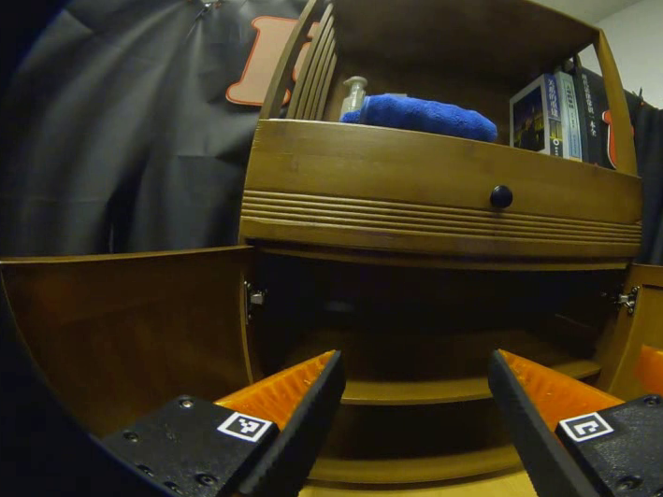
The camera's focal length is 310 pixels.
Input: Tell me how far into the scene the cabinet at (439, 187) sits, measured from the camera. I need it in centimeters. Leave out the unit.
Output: 27.9
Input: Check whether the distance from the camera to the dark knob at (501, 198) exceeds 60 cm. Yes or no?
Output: No.
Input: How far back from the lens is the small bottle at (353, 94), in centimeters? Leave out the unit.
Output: 50.0
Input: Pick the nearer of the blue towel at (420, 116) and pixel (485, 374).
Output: blue towel at (420, 116)
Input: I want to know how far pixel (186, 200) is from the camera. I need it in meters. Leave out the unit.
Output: 0.622
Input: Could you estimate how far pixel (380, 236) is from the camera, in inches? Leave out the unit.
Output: 11.4
